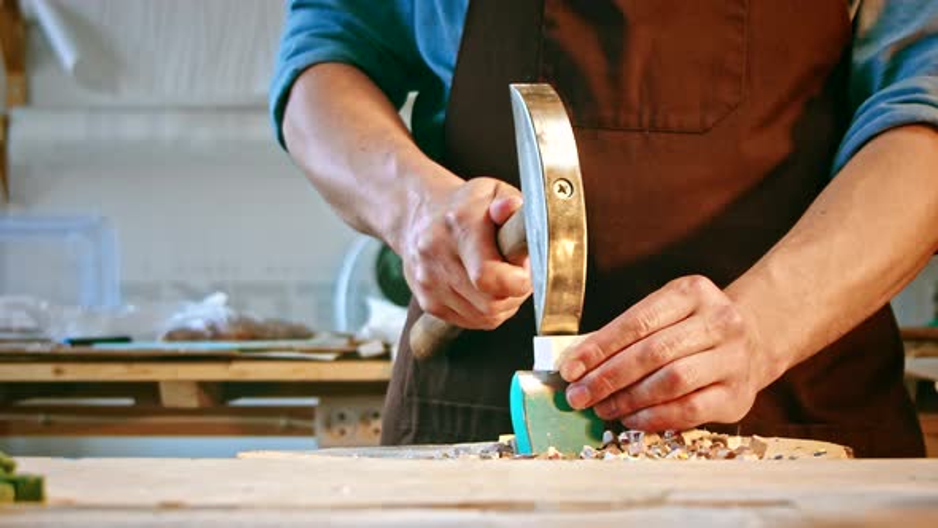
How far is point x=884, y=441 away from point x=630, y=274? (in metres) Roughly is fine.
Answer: 0.3 meters
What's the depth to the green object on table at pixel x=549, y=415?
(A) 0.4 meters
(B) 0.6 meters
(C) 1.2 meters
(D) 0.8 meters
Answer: C
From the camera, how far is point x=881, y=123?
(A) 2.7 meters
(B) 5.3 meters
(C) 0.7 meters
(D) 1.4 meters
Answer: D
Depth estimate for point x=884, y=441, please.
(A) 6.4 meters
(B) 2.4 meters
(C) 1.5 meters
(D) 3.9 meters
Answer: C
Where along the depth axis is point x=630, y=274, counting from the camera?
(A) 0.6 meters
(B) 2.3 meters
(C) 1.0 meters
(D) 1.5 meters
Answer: D
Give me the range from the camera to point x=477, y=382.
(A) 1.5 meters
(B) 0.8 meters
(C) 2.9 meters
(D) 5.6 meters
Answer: A
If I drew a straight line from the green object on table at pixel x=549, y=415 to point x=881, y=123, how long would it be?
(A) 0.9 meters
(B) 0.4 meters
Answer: B
